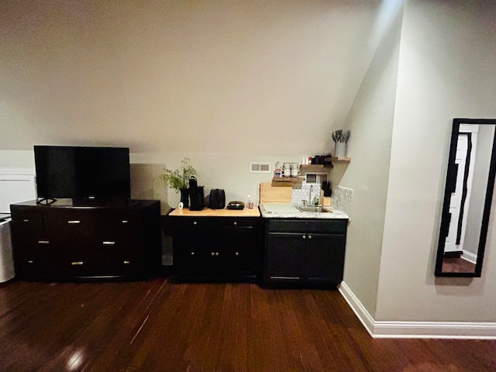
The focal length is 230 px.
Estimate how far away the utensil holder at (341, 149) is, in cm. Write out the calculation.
Edge pixels: (340, 142), (340, 158)
Actual size ~ 17.9 cm
Size in pixels = 158 - 142 = 16 px
Distance = focal length * actual size / size in pixels = 230 * 17.9 / 16 = 257.3 cm
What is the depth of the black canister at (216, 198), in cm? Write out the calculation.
Edge pixels: (217, 188), (217, 209)
Actual size ~ 25.8 cm
Size in pixels = 209 - 188 = 21 px
Distance = focal length * actual size / size in pixels = 230 * 25.8 / 21 = 282.6 cm
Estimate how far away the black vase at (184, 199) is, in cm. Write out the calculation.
Edge pixels: (184, 188), (184, 207)
Actual size ~ 24.7 cm
Size in pixels = 207 - 188 = 19 px
Distance = focal length * actual size / size in pixels = 230 * 24.7 / 19 = 299.0 cm
